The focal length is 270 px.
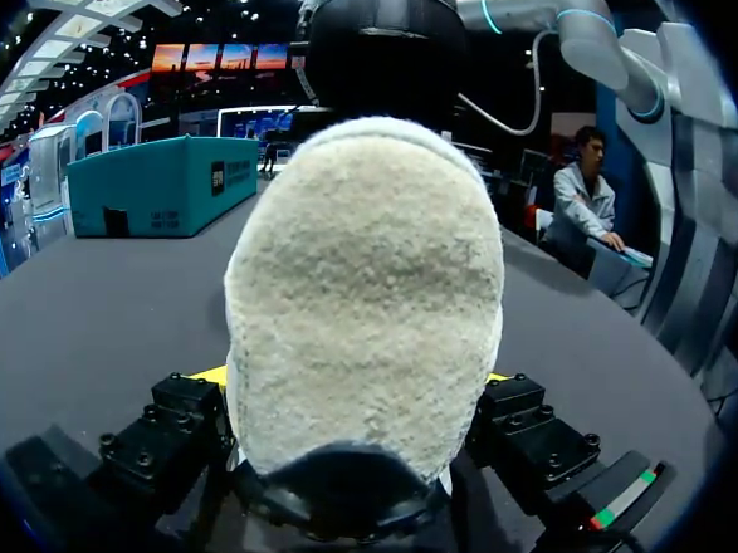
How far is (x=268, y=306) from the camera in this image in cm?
5.2

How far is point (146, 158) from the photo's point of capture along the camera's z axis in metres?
0.239

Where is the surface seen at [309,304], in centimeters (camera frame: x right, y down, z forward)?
(-1.2, 0.6, 5.2)

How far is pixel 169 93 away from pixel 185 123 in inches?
34.33

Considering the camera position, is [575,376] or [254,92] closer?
[575,376]

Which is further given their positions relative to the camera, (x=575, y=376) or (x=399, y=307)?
(x=575, y=376)

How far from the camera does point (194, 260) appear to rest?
0.817 feet

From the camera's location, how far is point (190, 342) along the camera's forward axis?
14.6 cm

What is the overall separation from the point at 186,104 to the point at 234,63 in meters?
1.251

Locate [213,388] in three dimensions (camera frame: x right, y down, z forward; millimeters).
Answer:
(-47, 35, 66)

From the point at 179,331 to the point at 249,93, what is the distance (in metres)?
5.437

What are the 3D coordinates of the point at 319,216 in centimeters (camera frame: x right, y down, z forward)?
(-0.9, -1.1, 4.9)

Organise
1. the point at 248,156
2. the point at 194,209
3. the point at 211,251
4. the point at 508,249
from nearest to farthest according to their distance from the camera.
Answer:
the point at 211,251 < the point at 194,209 < the point at 508,249 < the point at 248,156

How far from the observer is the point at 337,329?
52 millimetres

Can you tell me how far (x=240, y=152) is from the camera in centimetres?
45.0

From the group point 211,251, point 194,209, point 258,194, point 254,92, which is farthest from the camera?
point 254,92

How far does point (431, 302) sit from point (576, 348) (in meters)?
0.221

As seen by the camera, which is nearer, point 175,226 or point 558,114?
point 175,226

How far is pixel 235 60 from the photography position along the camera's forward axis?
3290mm

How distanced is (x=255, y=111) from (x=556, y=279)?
17.616ft

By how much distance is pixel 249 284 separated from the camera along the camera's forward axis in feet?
0.171

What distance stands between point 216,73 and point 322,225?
19.023ft

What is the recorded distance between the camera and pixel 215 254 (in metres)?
0.270
